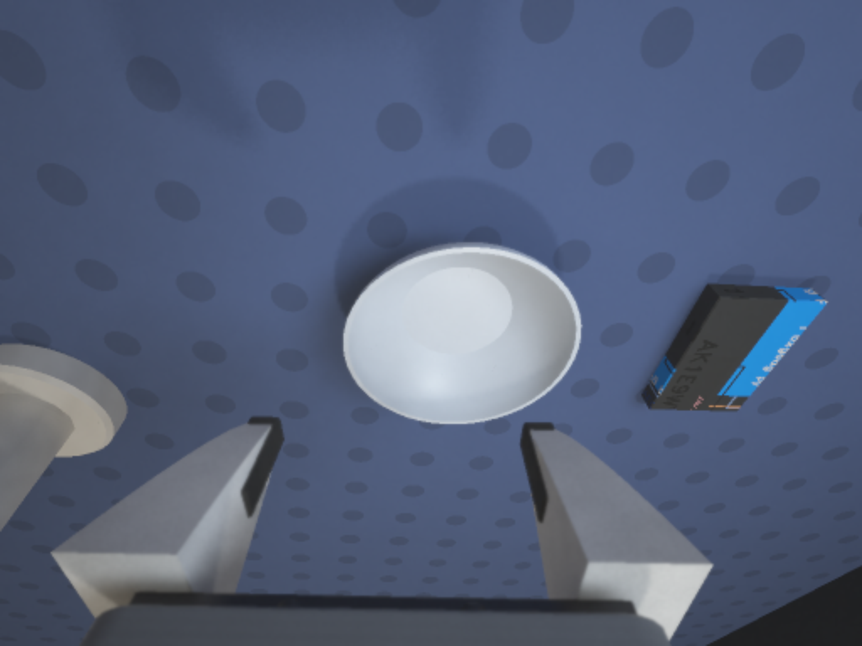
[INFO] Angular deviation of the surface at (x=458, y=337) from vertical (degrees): 90
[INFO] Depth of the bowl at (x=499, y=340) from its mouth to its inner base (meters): 0.03
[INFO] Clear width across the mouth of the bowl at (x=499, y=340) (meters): 0.12
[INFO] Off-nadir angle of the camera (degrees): 40
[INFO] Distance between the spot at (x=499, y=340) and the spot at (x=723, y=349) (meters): 0.14
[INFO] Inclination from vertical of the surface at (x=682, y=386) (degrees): 90
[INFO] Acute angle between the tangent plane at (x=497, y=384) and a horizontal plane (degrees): 48
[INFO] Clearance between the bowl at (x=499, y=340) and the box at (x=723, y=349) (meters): 0.08
